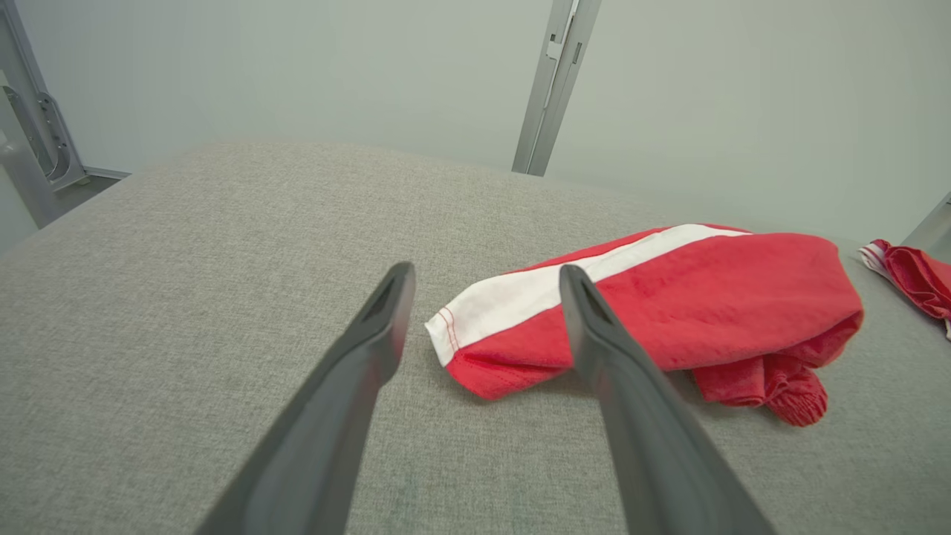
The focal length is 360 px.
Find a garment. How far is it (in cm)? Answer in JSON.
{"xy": [734, 302], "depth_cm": 19.2}
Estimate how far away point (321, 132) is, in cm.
73.1
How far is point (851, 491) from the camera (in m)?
0.186
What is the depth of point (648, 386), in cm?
6.8
